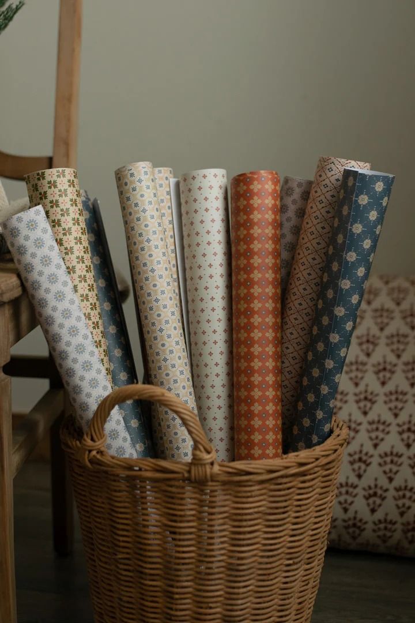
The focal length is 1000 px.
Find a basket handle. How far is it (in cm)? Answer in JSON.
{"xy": [169, 402], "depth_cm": 109.2}
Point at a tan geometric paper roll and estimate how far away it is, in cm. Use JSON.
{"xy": [157, 304], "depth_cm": 125.3}
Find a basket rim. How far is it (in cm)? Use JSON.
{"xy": [218, 468], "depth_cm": 112.2}
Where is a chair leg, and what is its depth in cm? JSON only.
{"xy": [60, 495], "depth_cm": 165.5}
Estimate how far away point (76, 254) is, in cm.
124.1
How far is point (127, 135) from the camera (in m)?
1.951
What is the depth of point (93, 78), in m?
1.942
